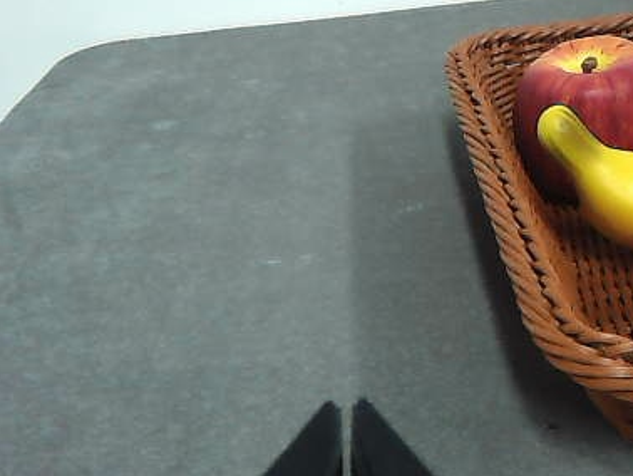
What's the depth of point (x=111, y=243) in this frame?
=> Close to 40.8 cm.
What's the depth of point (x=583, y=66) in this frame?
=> Close to 34.0 cm.
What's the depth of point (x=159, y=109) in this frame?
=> Close to 56.5 cm.
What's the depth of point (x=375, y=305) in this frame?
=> Close to 33.5 cm.
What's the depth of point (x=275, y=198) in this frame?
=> Close to 42.7 cm.
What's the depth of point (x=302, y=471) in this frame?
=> Close to 9.7 cm.
